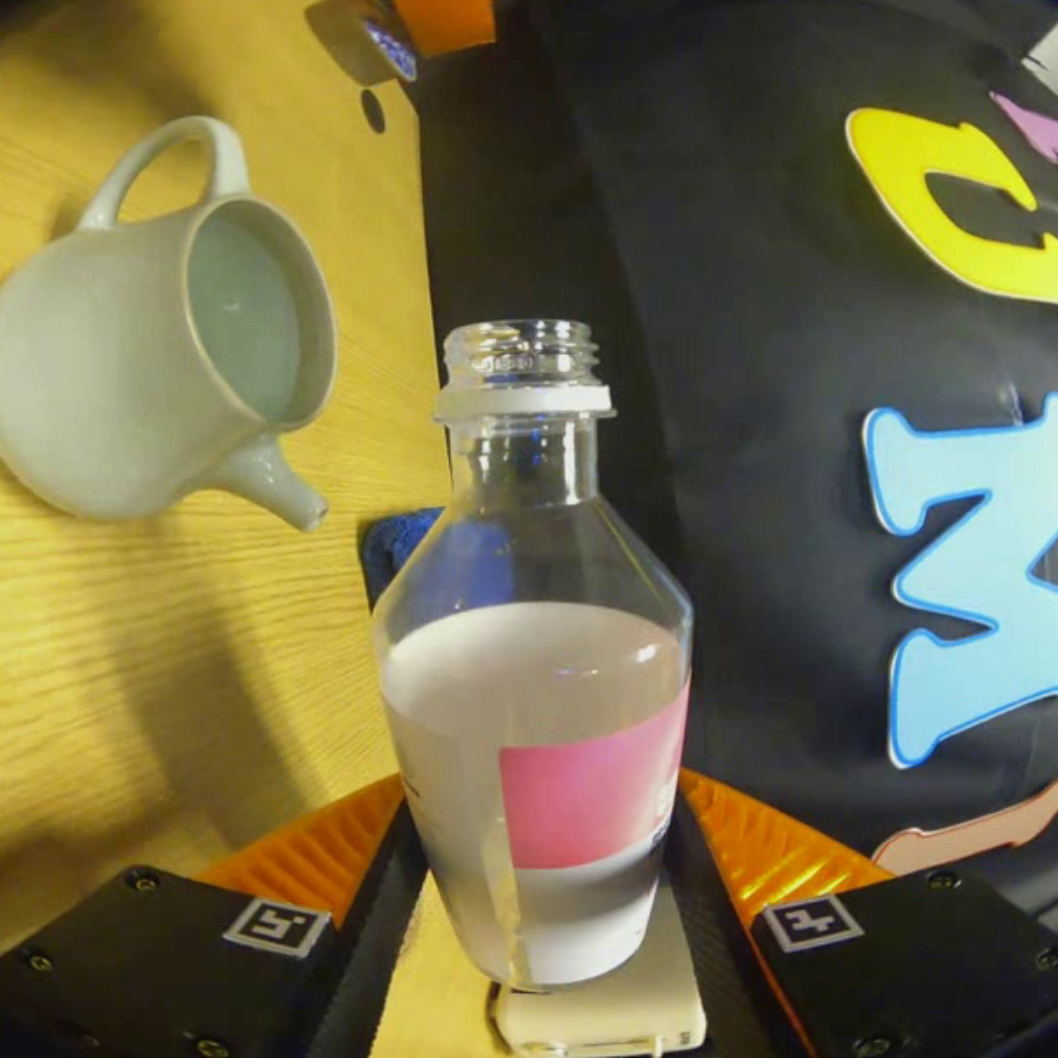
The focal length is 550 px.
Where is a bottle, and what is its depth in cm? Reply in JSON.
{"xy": [531, 613], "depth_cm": 8.7}
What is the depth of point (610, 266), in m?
0.399
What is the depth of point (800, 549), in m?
0.403
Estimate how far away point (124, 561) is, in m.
0.138
